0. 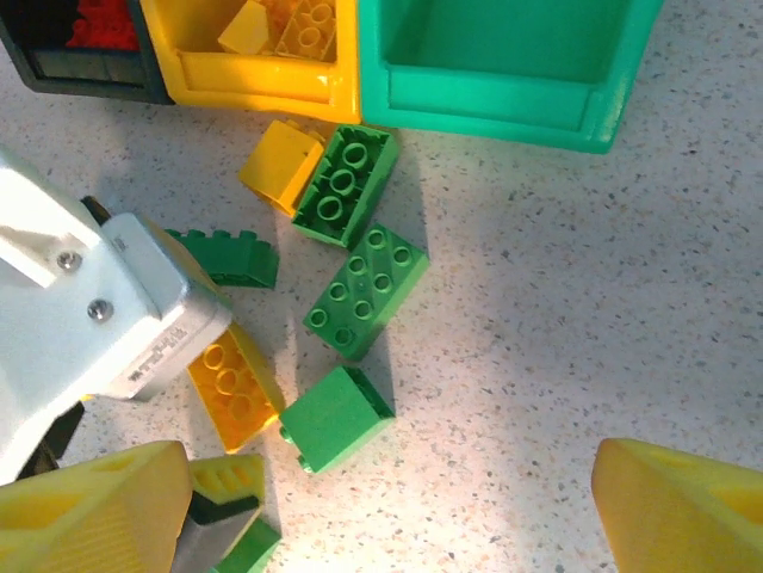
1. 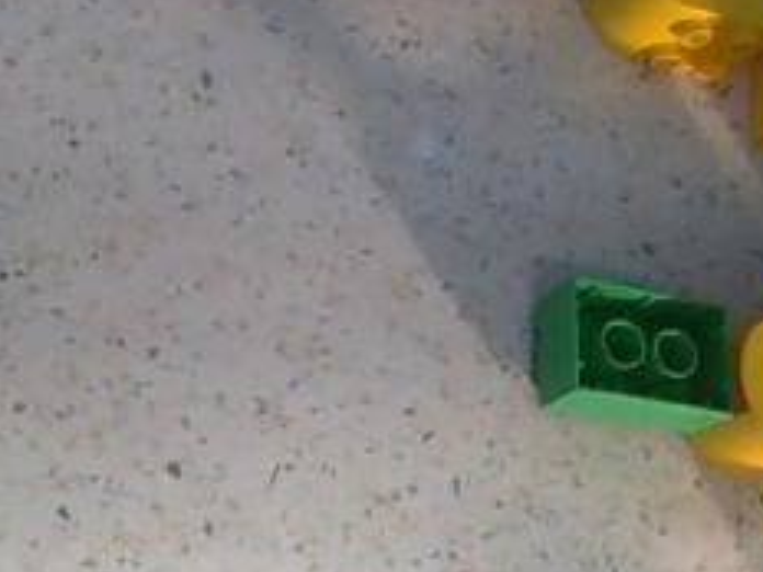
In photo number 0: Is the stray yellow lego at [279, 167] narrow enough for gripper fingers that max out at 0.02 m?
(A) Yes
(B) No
(B) No
